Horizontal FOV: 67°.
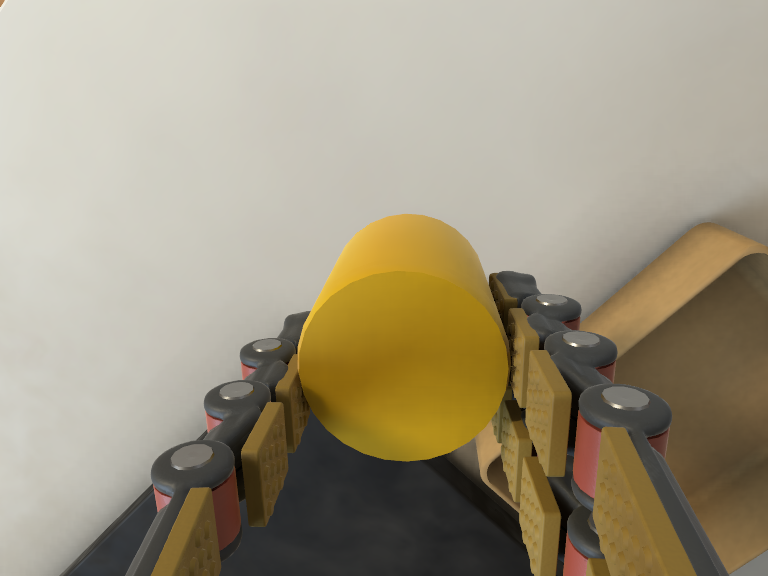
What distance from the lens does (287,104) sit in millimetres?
277

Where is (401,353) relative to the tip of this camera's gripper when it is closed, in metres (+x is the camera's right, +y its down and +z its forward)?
(-0.002, -0.007, -0.030)

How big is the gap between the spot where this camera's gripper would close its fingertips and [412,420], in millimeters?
26

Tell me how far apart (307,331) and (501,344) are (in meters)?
0.045

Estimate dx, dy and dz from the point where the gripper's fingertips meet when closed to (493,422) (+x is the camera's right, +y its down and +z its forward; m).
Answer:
(0.026, 0.018, 0.007)

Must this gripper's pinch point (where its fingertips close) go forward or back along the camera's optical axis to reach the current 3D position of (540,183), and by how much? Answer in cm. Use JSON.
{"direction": "forward", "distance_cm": 11.4}

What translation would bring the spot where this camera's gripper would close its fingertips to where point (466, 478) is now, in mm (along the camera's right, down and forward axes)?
(40, 86, 164)

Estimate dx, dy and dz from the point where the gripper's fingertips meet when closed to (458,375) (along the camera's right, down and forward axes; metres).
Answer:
(0.011, -0.002, -0.029)

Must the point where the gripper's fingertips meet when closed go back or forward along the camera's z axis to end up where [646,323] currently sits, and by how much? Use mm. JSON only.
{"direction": "forward", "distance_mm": 84}

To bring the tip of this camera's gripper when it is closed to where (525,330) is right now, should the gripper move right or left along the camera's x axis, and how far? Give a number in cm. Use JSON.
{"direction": "right", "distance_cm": 2.6}

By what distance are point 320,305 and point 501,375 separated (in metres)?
0.046

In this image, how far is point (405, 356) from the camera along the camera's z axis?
13.8 centimetres

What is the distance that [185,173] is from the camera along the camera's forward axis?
0.954 feet

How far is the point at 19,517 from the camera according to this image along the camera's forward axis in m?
0.367

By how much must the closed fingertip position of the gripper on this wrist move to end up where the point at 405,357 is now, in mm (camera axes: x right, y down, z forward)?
(-1, -6, -29)

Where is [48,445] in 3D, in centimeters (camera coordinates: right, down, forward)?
(-20.1, 9.4, 34.8)

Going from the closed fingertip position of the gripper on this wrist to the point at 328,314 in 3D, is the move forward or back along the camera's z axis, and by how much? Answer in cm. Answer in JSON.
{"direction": "back", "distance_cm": 3.2}

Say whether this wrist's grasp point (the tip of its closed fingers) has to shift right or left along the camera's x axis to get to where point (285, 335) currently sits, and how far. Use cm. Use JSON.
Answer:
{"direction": "left", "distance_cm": 3.5}

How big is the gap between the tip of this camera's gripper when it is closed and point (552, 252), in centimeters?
15.2

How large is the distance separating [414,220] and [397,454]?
2.84 inches
